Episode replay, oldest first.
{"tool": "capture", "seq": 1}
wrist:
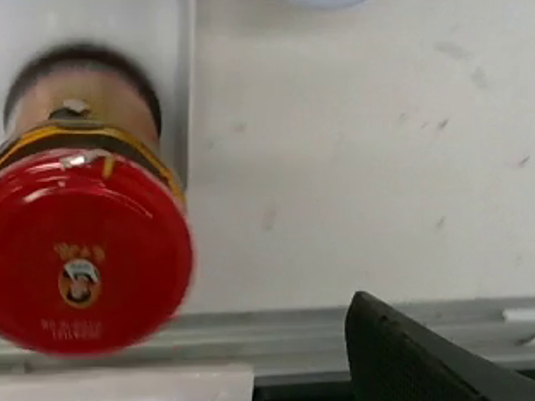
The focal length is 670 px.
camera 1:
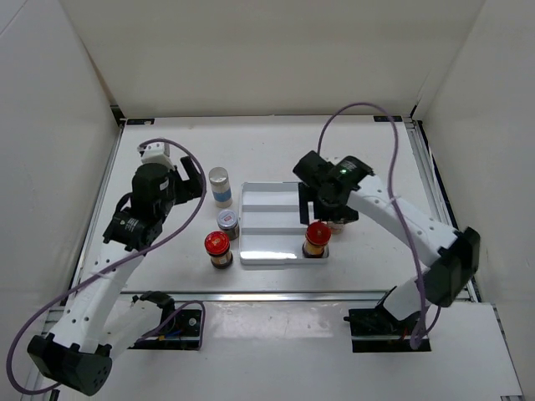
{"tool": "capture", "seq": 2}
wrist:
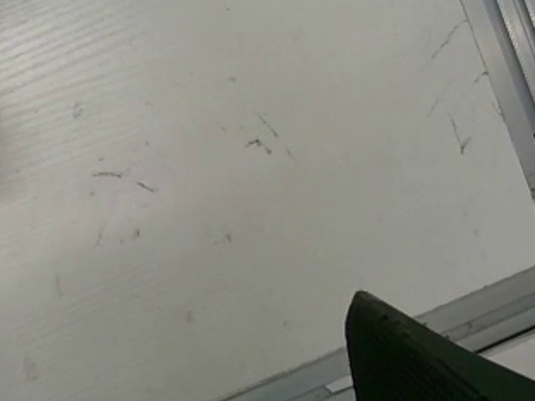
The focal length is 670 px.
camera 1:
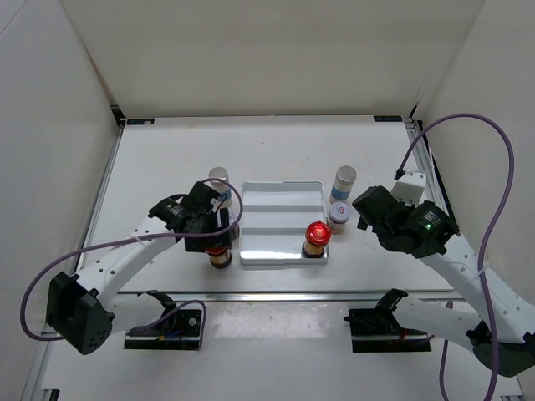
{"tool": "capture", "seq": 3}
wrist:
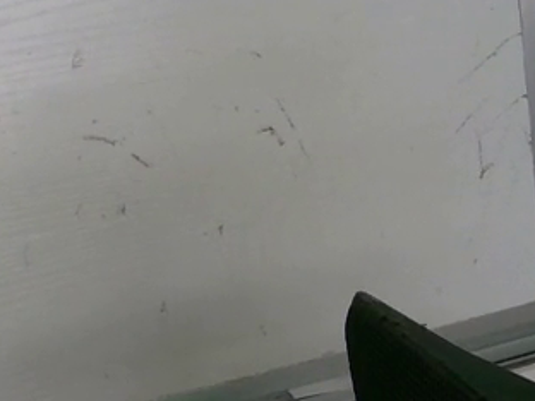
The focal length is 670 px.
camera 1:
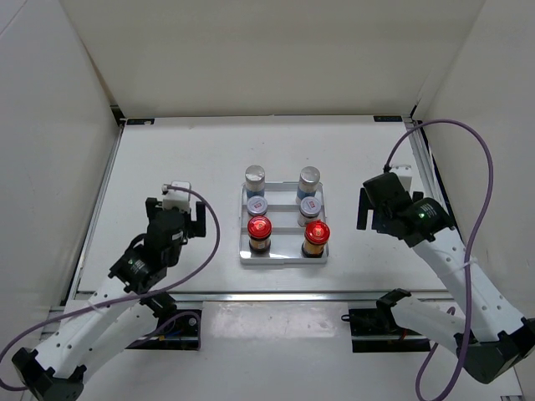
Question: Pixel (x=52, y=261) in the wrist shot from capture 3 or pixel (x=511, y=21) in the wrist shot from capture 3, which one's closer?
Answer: pixel (x=52, y=261) in the wrist shot from capture 3

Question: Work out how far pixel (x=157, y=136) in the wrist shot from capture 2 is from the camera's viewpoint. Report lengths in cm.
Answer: ~37.5 cm

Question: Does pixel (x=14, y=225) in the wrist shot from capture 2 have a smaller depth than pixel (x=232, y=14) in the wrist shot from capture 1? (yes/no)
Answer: no

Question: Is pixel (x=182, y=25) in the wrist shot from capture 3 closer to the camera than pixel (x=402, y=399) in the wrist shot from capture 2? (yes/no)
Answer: no

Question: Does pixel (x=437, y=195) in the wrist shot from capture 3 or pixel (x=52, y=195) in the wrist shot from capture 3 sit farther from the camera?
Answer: pixel (x=437, y=195) in the wrist shot from capture 3

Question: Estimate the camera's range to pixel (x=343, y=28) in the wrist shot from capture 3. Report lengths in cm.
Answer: ~35.3 cm

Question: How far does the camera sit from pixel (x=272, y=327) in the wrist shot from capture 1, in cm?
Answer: ~38.6 cm

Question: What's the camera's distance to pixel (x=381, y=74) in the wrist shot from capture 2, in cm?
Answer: ~40.9 cm

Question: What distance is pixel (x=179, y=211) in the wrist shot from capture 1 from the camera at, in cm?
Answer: ~18.3 cm

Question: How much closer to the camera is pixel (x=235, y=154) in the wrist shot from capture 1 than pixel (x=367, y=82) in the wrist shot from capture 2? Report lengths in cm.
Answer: 7.9 cm

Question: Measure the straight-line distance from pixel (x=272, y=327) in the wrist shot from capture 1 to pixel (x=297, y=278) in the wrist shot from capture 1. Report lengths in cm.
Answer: ~3.9 cm

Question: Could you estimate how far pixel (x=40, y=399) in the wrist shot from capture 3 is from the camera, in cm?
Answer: ~33.1 cm

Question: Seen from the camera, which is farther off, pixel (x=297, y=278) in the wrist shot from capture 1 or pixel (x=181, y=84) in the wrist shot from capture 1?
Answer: pixel (x=297, y=278) in the wrist shot from capture 1

